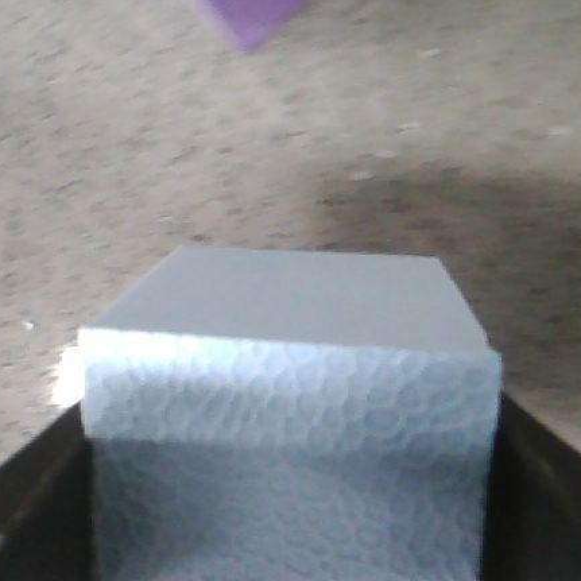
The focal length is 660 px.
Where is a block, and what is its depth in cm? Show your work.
Location: (291, 406)
Endpoints: (84, 413), (496, 413)
Apparent span = 496 - 84 = 412 px
Real span ≈ 5.8 cm
Distance = focal length · real span / apparent span = 660 · 5.8 / 412 = 9.3 cm
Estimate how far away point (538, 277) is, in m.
0.21
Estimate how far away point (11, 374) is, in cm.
23.3
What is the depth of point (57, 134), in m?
0.23
